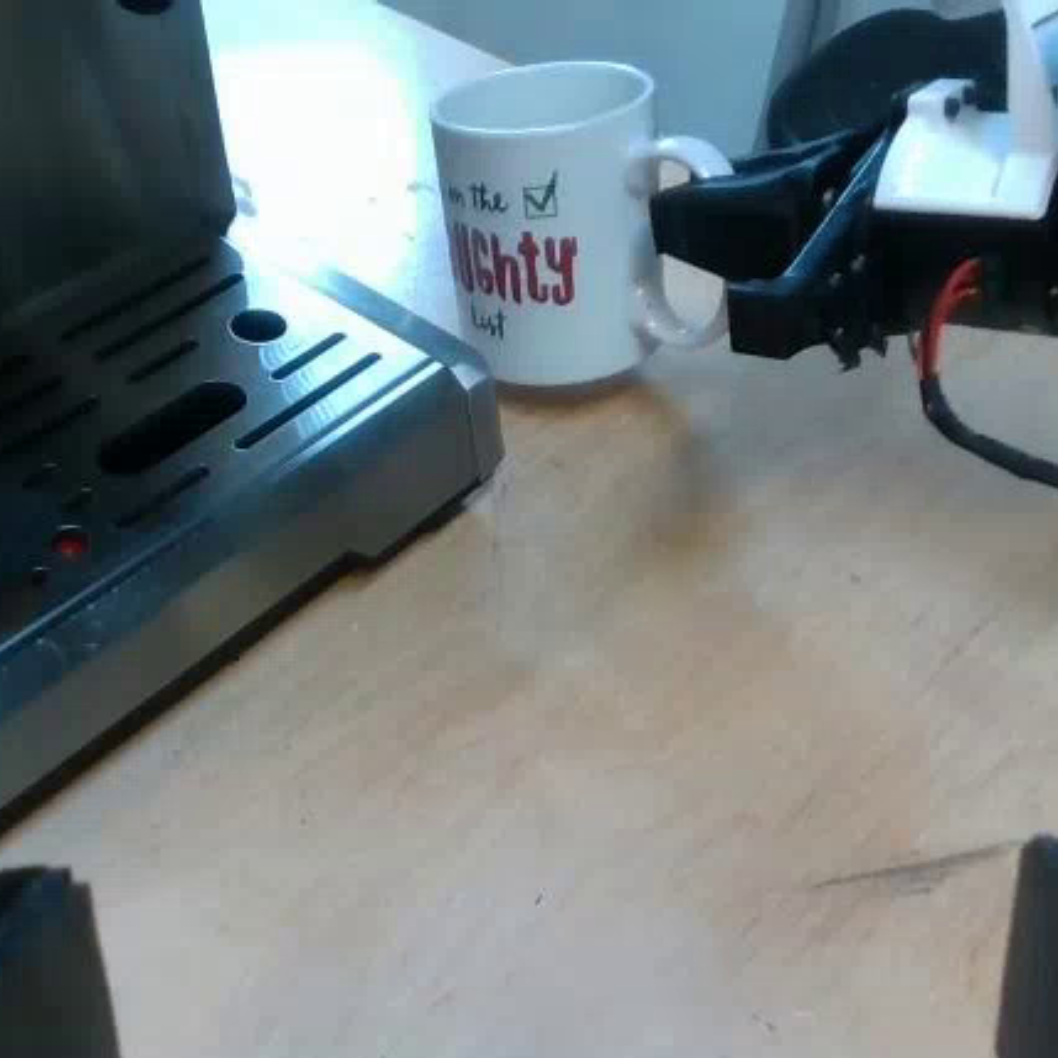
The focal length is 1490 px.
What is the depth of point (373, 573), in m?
0.50
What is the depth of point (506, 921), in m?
0.41
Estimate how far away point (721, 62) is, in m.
1.39
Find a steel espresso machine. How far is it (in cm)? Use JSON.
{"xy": [38, 445], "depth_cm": 44.7}
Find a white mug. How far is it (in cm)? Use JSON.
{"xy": [548, 149], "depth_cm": 49.5}
